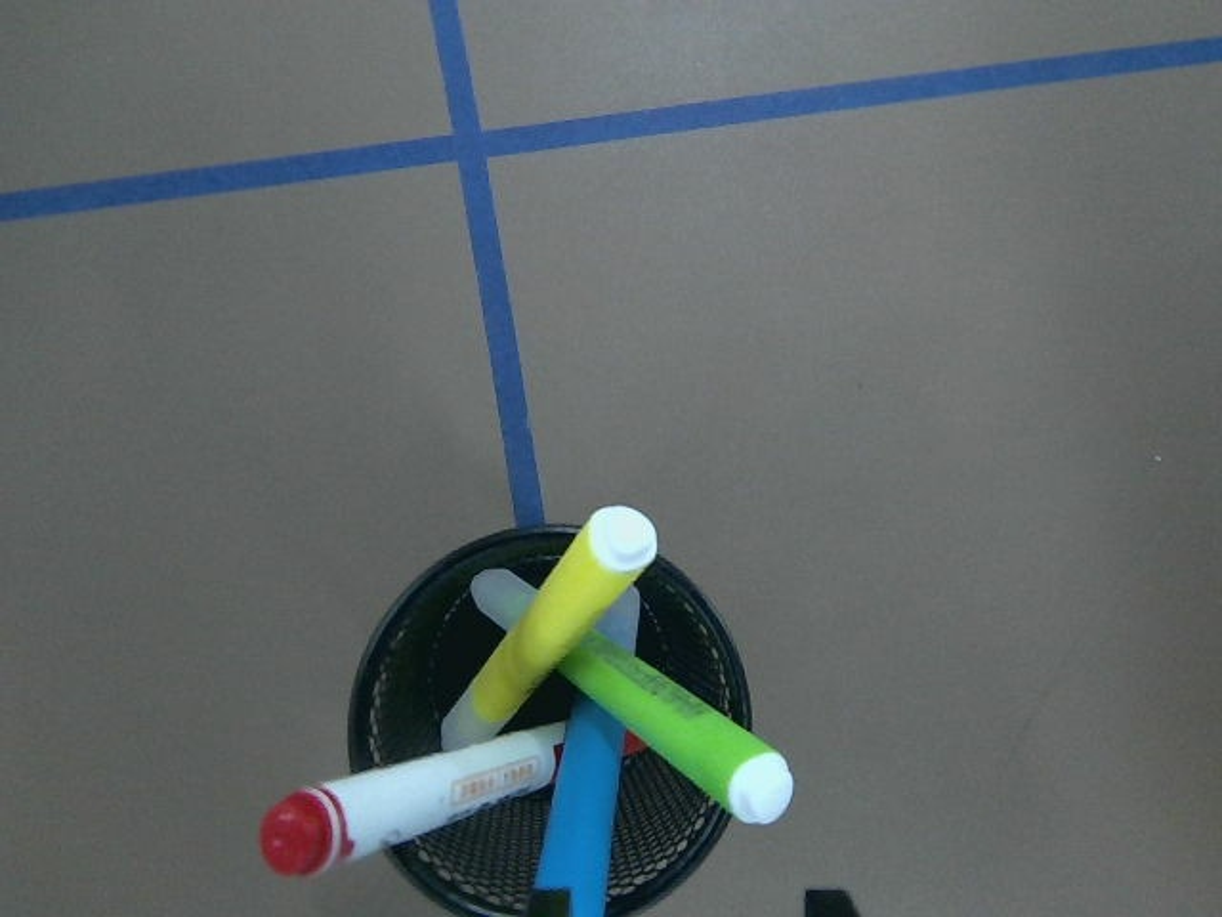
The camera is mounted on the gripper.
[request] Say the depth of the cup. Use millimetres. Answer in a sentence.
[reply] Looking through the camera, the cup is about 246 millimetres away.
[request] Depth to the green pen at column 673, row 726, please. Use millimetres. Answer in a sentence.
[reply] Looking through the camera, the green pen at column 673, row 726 is about 195 millimetres away.
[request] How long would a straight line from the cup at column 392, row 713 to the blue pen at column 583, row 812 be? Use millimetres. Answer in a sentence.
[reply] The segment joining the cup and the blue pen at column 583, row 812 has a length of 75 millimetres.
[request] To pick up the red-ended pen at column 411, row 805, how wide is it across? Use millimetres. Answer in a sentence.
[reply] The physical width of the red-ended pen at column 411, row 805 comes out to 16 millimetres.
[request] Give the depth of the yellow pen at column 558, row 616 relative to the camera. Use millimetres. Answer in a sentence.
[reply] From the viewpoint of this photo, the yellow pen at column 558, row 616 is 207 millimetres away.
